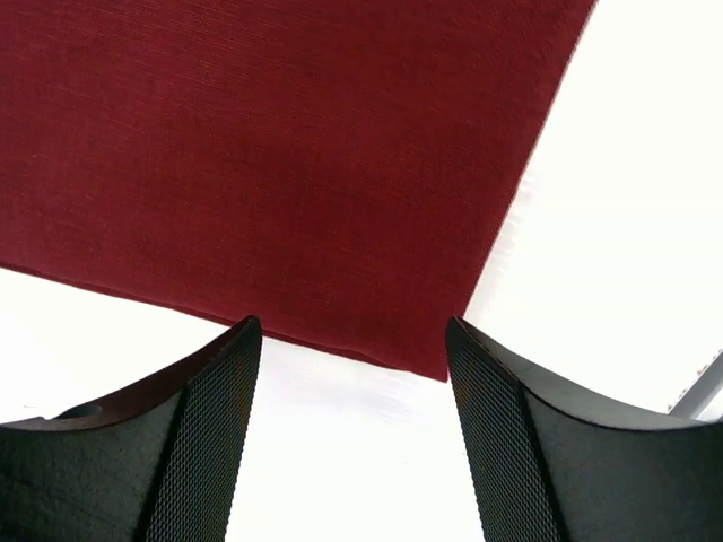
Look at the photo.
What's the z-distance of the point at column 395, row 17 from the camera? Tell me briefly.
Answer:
Roughly 154 millimeters.
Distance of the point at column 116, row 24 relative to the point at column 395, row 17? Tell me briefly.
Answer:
approx 111 millimeters
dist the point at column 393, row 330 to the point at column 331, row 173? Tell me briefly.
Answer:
They're about 77 millimeters apart.
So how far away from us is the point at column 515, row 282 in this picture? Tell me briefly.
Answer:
It's about 191 millimeters away.
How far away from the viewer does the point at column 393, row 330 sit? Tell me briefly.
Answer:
I'd say 207 millimeters.
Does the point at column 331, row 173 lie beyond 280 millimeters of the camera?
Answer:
Nope.
